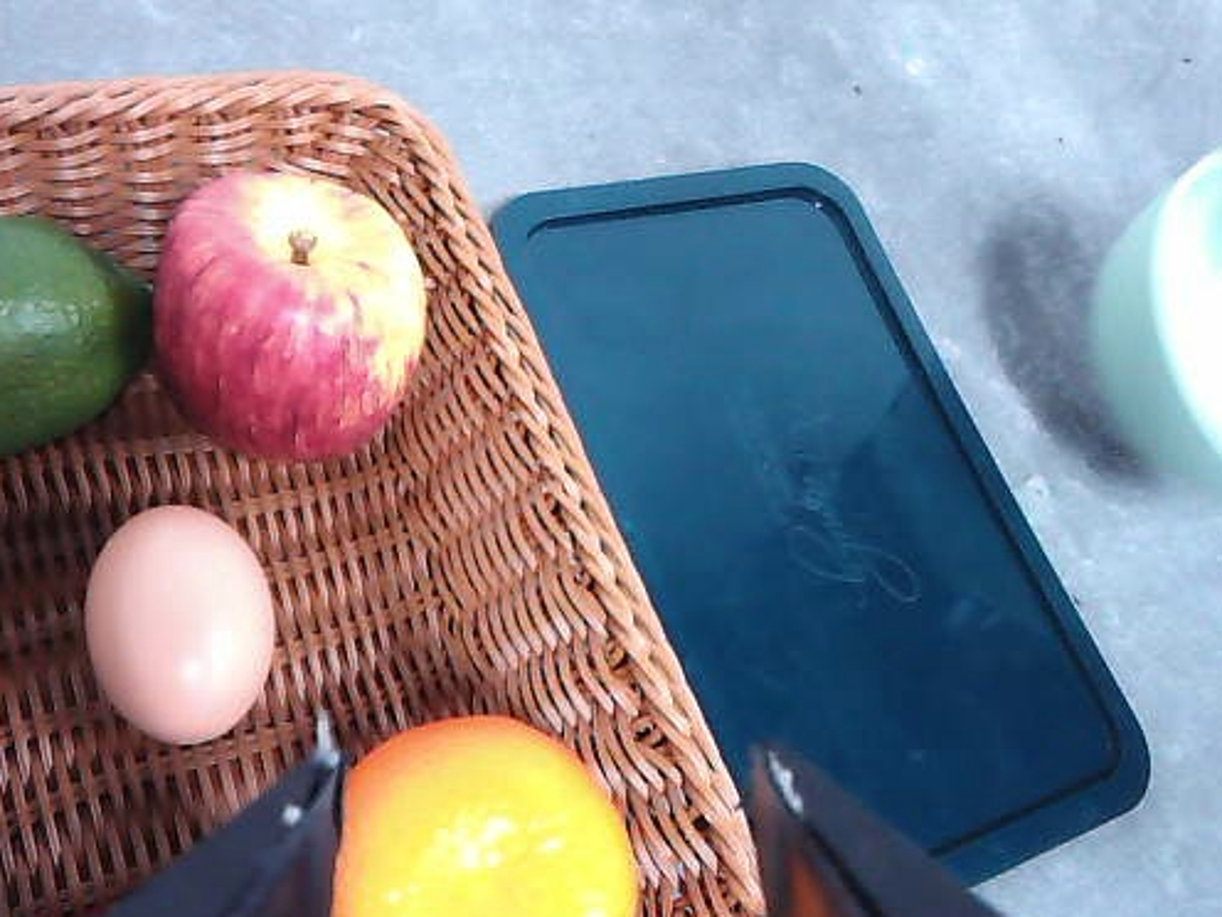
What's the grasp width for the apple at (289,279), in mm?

68 mm

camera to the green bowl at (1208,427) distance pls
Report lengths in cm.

41 cm

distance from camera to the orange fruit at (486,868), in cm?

24 cm

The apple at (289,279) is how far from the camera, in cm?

28 cm

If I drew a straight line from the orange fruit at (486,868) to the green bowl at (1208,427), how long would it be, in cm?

32 cm

